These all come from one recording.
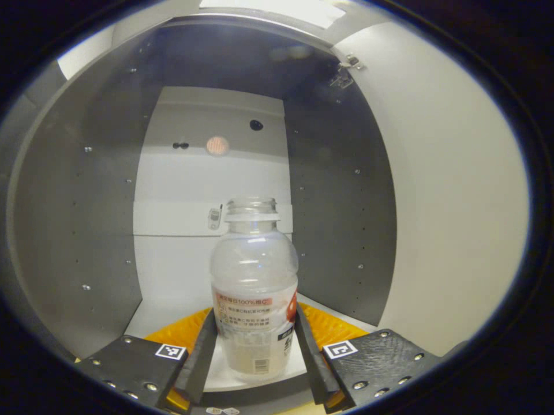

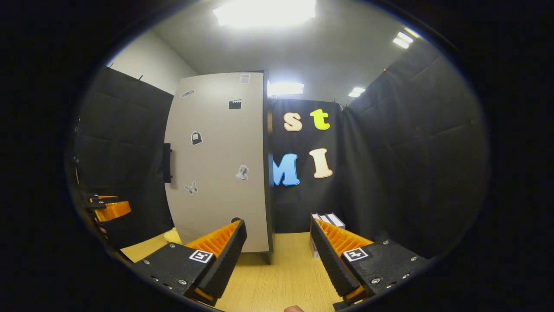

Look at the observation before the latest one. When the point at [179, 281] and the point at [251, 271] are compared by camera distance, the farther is the point at [179, 281].
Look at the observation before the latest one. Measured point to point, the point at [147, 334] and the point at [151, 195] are 0.300 meters apart.
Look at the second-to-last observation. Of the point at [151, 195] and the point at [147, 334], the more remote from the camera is the point at [151, 195].
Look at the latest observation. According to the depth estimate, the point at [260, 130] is 0.429 meters from the camera.
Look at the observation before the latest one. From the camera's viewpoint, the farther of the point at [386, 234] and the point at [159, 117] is the point at [159, 117].
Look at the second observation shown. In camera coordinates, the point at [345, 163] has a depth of 1.034 meters.
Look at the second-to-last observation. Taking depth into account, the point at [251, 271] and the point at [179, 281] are 0.320 meters apart.
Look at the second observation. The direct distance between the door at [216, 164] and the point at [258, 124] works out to 0.196 meters.
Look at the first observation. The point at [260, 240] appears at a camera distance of 0.105 meters.
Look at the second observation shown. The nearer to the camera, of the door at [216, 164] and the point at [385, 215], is the door at [216, 164].
